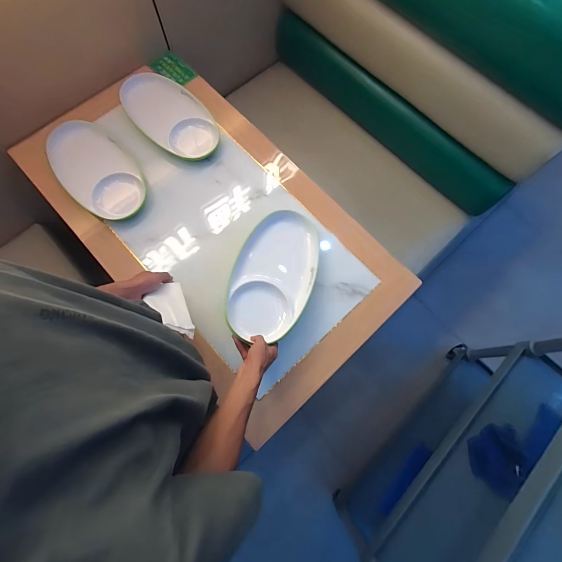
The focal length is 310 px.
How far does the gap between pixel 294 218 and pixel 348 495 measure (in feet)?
3.590

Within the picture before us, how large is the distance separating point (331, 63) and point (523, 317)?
1740 mm

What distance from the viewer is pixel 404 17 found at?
0.932 metres

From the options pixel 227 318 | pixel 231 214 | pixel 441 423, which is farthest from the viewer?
pixel 231 214

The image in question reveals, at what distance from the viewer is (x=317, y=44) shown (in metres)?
1.215

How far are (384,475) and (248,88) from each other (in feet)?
5.947

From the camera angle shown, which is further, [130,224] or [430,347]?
[430,347]

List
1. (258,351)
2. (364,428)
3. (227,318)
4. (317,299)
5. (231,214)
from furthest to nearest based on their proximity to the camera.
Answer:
1. (231,214)
2. (364,428)
3. (317,299)
4. (227,318)
5. (258,351)

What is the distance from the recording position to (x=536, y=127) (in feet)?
2.730

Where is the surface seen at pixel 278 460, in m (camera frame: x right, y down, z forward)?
(-0.011, 0.800, 1.374)

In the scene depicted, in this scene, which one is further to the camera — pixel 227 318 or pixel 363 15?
pixel 363 15

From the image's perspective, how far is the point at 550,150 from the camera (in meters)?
0.829

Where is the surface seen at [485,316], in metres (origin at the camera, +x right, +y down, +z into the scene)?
(1.275, 0.223, 1.917)

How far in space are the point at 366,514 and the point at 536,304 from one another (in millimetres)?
1544

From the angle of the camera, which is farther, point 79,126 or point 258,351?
point 79,126

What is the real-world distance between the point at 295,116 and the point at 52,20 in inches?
34.93

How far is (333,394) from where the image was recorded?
152.2cm

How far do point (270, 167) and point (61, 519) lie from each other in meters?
1.626

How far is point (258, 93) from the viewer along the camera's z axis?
1481 mm

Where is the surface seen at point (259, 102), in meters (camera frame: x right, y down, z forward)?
(-0.103, -0.866, 1.490)

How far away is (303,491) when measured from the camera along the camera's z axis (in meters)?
1.249

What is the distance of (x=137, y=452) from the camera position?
9.02 inches

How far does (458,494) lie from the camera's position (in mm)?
827
